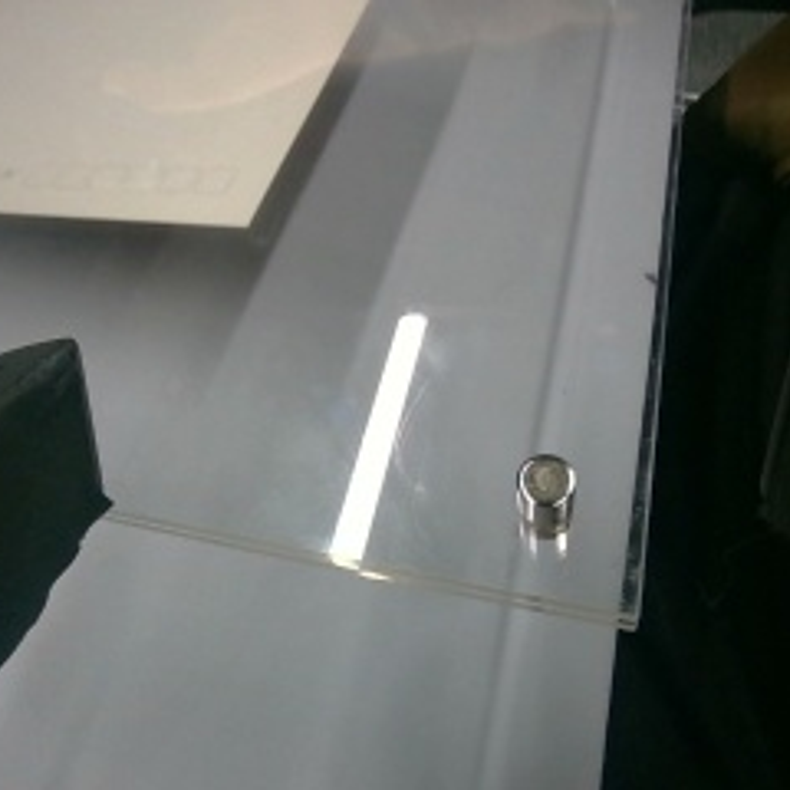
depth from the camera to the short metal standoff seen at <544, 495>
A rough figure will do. around 16 centimeters
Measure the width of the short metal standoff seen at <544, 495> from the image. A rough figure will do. around 1 centimeter
